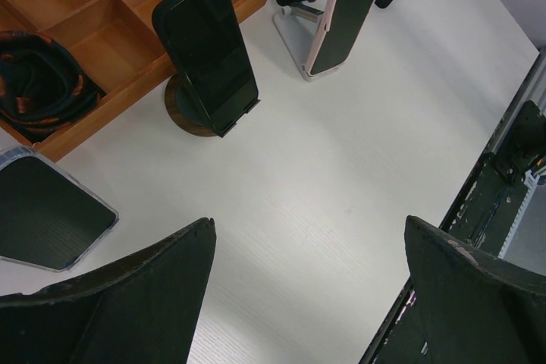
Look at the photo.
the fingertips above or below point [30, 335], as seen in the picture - above
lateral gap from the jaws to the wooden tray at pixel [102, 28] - left: 0.240 meters
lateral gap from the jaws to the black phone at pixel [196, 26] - left: 0.095 meters
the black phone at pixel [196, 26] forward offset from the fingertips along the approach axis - 0.200 meters
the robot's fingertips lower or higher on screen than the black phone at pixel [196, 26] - lower
